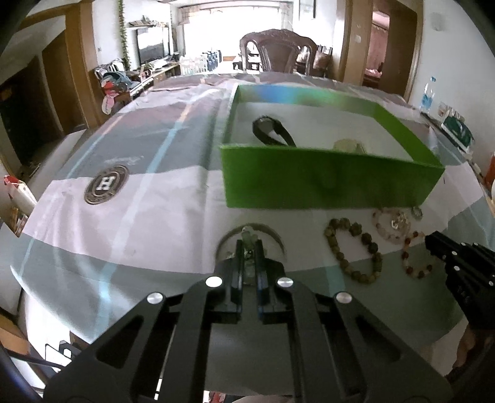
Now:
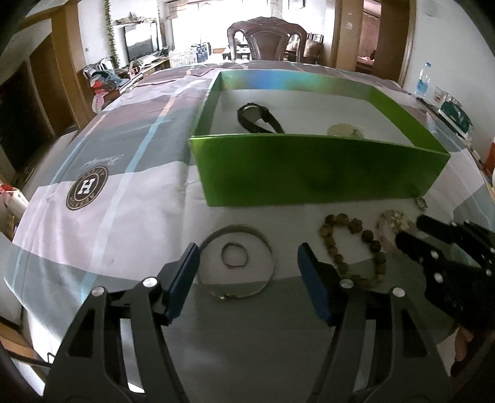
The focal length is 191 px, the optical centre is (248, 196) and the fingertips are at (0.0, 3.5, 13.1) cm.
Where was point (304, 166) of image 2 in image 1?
[313, 175]
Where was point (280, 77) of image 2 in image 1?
[292, 91]
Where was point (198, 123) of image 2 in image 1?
[223, 133]
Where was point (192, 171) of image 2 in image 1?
[211, 175]
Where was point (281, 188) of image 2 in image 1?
[293, 194]
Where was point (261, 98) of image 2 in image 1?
[274, 111]
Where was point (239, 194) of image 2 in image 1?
[256, 198]
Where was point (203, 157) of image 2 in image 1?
[227, 164]
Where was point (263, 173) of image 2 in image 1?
[278, 179]
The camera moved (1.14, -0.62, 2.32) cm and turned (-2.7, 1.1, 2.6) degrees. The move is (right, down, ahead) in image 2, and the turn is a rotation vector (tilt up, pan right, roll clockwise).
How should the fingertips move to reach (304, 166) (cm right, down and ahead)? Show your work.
Match in image 1: (313, 175)
Lens distortion: small
Without the rotation = (313, 175) rotated by (2.7, -1.1, -2.6) degrees = (308, 163)
Shift in x = 308 - 304 = 4 px, too small to triangulate
Depth ≈ 13.5 cm
Right of the camera ≈ 4.1 cm
Down from the camera ≈ -2.2 cm
Offset = (right, down, depth) - fingertips = (4.1, -2.2, 13.5) - (0.0, 3.5, 13.1) = (4.1, -5.7, 0.4) cm
Between the fingers? no
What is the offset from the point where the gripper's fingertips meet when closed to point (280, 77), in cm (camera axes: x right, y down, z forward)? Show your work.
Match in image 1: (292, 91)
Lens distortion: too large to triangulate
Depth ≈ 25.4 cm
Right of the camera ≈ 5.1 cm
Down from the camera ≈ -18.7 cm
Offset = (right, down, depth) - fingertips = (5.1, -18.7, 25.4) - (0.0, 3.5, 13.1) = (5.1, -22.2, 12.3) cm
Between the fingers? no
